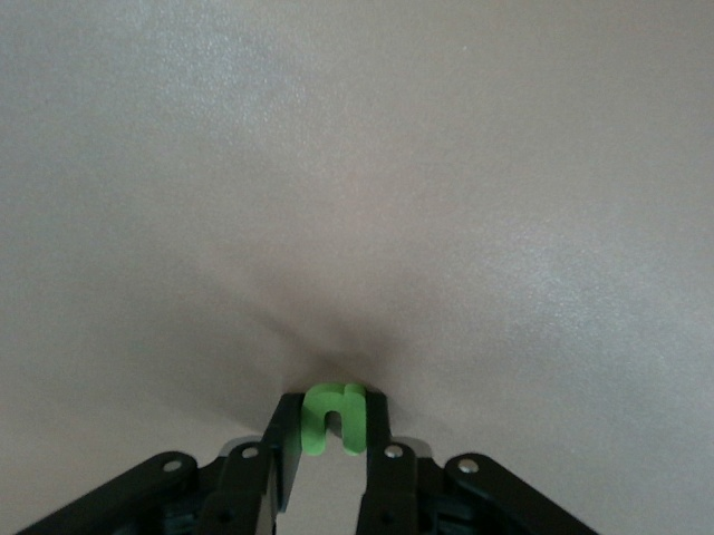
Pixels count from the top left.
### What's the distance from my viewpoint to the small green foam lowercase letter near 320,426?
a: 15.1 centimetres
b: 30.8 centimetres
a

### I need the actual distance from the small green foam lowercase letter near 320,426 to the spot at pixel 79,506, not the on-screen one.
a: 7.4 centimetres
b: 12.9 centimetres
a

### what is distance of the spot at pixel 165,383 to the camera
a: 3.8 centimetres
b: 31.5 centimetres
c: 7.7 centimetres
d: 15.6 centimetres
d

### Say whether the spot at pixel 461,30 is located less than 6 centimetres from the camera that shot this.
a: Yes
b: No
b

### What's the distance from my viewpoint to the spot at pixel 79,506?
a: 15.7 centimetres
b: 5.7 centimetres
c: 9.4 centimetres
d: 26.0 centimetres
c

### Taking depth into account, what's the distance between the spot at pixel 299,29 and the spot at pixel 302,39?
0.3 centimetres

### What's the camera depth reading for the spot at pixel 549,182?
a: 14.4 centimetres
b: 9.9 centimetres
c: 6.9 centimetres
a

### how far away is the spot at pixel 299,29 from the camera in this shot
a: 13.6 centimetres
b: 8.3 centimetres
a

